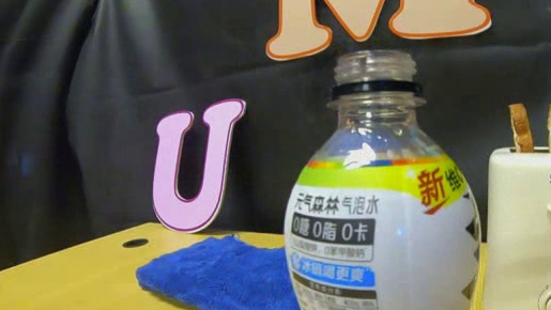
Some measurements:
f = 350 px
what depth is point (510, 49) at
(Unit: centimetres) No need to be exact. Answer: 41
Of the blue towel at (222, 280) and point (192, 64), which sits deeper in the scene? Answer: point (192, 64)
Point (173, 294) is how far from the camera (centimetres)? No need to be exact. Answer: 37
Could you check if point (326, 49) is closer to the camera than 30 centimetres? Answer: no
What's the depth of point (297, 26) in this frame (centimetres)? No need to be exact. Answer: 60
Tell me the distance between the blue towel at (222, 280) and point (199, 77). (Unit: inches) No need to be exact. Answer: 22
